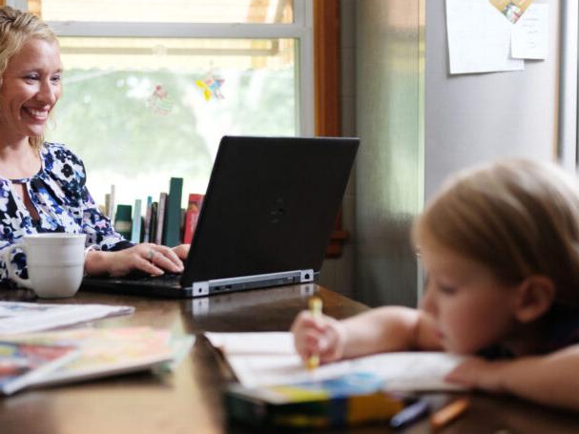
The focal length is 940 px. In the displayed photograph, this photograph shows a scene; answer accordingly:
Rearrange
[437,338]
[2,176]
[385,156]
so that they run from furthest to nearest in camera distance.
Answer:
1. [385,156]
2. [2,176]
3. [437,338]

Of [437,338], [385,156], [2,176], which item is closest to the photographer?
[437,338]

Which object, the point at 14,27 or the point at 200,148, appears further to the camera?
the point at 200,148

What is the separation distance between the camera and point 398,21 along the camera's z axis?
2.91 metres

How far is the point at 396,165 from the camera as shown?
2.94 metres

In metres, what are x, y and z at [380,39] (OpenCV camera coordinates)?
(0.30, -0.58, 3.10)

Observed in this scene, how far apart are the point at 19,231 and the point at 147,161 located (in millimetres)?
1523

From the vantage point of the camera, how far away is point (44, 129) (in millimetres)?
2126

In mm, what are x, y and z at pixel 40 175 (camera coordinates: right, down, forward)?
(-534, -90, 2011)

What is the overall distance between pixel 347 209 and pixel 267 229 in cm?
194

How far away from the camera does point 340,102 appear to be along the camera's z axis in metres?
3.43

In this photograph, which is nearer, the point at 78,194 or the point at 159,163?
the point at 78,194

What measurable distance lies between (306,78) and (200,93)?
15.3 inches

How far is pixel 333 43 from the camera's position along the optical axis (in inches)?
134

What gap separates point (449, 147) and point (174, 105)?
1.12 meters

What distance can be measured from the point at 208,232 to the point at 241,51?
82.9 inches

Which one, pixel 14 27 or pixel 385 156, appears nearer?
pixel 14 27

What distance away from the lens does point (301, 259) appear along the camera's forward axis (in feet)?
5.40

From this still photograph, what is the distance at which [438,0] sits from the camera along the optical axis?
8.69 ft

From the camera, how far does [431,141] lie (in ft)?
8.77

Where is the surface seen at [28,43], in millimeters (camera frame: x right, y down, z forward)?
(-563, -374, 2025)

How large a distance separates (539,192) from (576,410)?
0.57ft

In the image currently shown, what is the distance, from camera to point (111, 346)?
907mm
